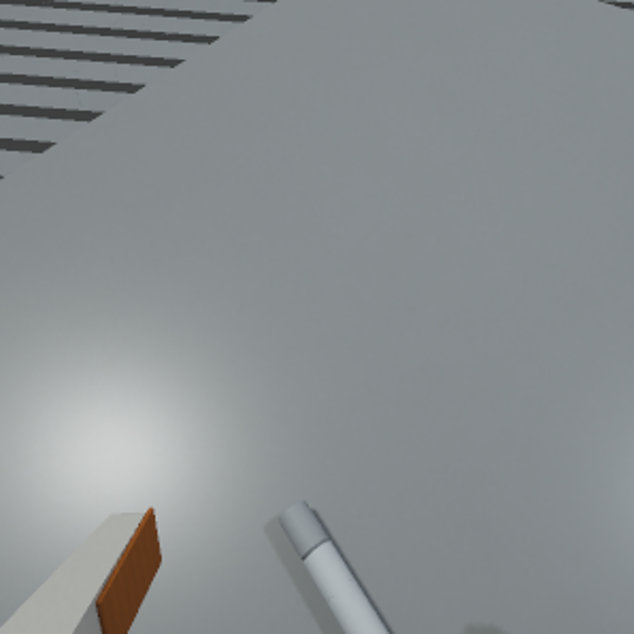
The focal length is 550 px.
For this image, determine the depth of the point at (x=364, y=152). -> 24.7cm
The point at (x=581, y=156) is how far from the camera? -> 23.2cm
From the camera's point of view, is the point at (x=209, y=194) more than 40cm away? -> no
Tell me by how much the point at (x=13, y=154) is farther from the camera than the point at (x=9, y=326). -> 5.0cm
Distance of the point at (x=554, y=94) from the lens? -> 25.5cm
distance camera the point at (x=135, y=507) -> 17.9cm
